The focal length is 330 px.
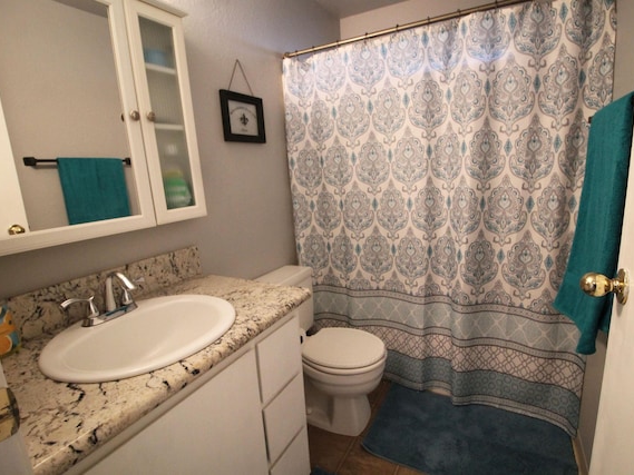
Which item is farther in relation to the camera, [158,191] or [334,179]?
[334,179]

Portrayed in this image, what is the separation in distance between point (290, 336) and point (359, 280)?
0.86 metres

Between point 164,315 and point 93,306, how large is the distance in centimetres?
20

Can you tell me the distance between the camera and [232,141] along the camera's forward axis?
1.59 m

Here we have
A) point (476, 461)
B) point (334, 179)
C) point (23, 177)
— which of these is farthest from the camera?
point (334, 179)

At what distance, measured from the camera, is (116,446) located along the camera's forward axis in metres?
0.65

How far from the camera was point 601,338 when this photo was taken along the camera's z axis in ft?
3.87

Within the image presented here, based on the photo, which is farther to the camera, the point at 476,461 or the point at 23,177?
the point at 476,461

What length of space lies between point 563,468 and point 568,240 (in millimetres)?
964

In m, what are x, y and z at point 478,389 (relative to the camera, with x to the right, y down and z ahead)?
(0.87, 0.82, 1.74)

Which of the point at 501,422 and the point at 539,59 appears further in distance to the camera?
the point at 501,422

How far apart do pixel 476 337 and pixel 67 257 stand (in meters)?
1.79

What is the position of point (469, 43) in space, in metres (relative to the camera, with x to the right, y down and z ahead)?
(0.68, -0.86, 1.42)

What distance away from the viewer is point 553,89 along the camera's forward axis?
132cm

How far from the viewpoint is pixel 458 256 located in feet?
5.26

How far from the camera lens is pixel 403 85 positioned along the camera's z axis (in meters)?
1.59

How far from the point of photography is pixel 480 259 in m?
1.59

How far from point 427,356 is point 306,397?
0.71 metres

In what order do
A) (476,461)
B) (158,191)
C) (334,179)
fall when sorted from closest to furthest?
(158,191), (476,461), (334,179)

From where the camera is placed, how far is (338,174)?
1.85 metres

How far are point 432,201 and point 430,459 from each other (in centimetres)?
119

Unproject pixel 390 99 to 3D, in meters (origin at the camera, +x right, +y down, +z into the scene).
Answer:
(0.37, -0.70, 1.63)

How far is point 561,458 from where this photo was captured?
1.39 metres
